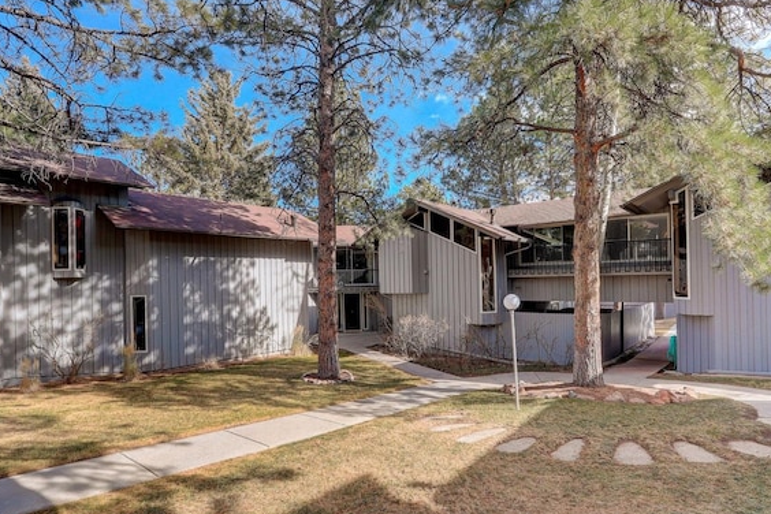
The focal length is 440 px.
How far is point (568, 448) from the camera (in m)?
5.201
